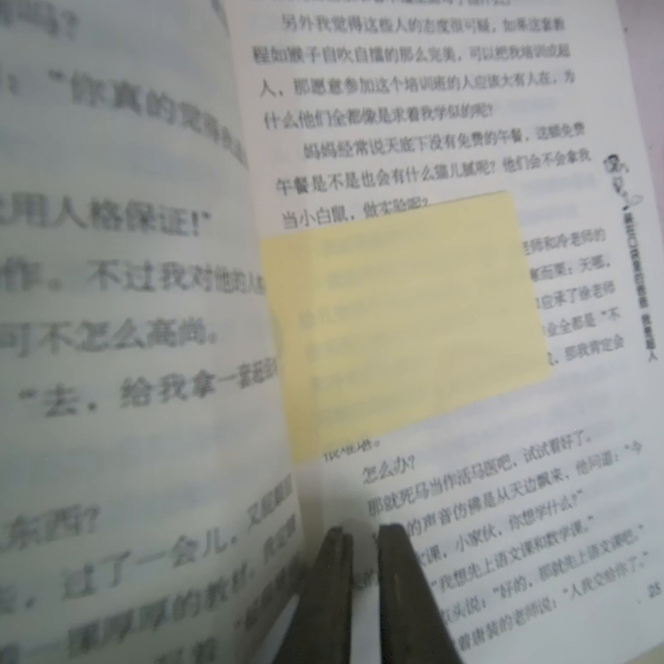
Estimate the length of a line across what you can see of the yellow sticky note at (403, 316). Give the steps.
Real size ≈ 5.4 cm
Edges: (383, 217), (424, 419)
Apparent size = √((424 - 383)² + (419 - 217)²) = 206 px
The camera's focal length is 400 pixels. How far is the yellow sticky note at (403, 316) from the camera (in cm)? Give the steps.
Depth = focal length × real size / apparent size = 400 × 5.4 / 206 = 10.5 cm
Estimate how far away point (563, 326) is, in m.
0.126
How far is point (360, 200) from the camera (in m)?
0.110
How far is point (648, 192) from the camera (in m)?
0.140
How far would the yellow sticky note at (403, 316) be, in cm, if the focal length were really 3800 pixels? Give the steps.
Depth = focal length × real size / apparent size = 3800 × 5.4 / 206 = 99.6 cm
